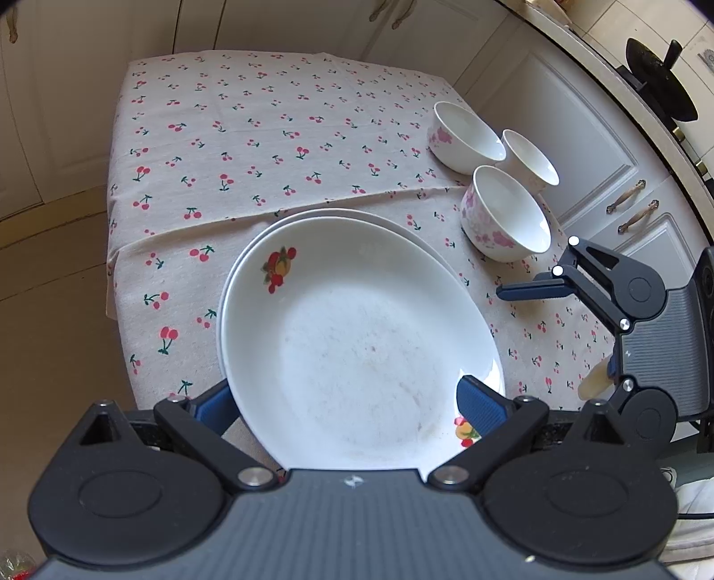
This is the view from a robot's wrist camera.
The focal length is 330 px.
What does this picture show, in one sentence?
A gripper holds white fruit-decorated plates over a cloth-covered table with three floral-patterned cups, in a kitchen with pale cabinets.
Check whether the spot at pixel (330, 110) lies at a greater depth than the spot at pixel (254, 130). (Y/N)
Y.
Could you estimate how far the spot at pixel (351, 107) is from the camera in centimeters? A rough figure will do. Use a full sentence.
The spot at pixel (351, 107) is at a depth of 36 cm.
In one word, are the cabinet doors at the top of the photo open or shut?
Shut
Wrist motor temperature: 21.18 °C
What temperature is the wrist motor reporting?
The wrist motor is reporting 21.18 °C.
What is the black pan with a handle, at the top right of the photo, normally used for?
It is normally used for cooking or frying food.
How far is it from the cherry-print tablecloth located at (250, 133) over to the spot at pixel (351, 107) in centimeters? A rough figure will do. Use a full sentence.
The actual distance between the cherry-print tablecloth located at (250, 133) and the spot at pixel (351, 107) is close to 15 cm.
